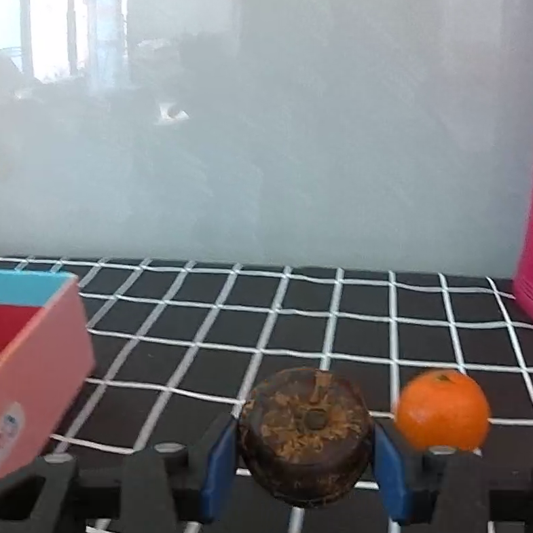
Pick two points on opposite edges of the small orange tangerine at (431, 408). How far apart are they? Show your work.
Physical size ≈ 4.2 cm
Edge pixels: (394, 407), (490, 412)
Apparent size = √((490 - 394)² + (412 - 407)²) = 96 px
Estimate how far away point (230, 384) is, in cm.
26.3
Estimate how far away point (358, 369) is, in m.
0.28
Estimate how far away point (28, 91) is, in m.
0.38
